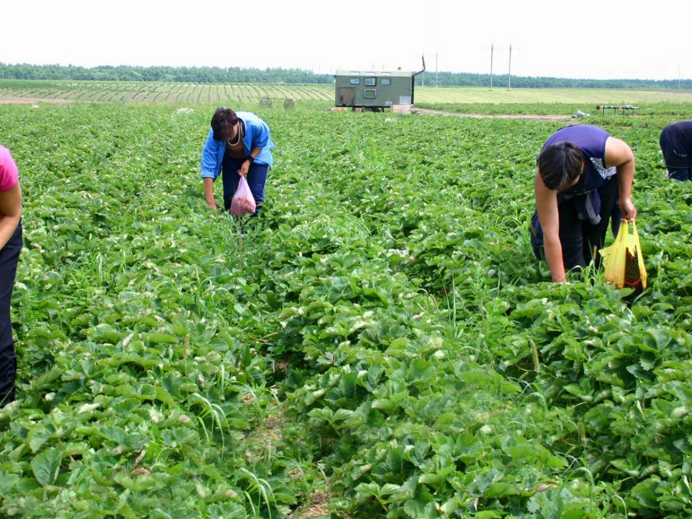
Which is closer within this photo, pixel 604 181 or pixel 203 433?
pixel 203 433

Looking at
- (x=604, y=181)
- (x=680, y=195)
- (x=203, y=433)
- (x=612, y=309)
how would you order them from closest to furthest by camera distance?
(x=203, y=433) < (x=612, y=309) < (x=604, y=181) < (x=680, y=195)

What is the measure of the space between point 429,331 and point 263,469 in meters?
1.41

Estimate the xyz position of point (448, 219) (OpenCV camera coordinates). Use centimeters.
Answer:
(97, -37, 695)

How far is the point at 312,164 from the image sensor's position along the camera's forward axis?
43.3 ft

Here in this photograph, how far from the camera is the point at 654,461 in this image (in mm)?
3143

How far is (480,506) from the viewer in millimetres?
2667

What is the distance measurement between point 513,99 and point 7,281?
229ft

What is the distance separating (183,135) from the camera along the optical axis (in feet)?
60.8

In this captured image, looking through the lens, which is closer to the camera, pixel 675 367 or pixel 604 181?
pixel 675 367

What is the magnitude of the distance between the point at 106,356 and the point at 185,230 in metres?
3.15

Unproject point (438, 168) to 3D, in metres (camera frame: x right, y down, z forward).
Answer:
(1.51, -1.49, 12.03)

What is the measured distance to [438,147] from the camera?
15.9 m

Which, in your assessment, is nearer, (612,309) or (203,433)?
(203,433)

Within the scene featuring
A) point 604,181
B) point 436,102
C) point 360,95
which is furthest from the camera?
point 436,102

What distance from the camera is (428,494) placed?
2.72m

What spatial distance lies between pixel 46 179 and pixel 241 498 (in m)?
8.24

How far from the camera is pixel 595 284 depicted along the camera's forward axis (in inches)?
191

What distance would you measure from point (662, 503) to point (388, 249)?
159 inches

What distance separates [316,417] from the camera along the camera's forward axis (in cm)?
349

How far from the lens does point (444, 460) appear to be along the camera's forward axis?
2799 millimetres

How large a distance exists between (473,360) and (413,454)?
132 centimetres

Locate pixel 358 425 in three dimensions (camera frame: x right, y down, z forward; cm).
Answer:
(6, 75, 328)
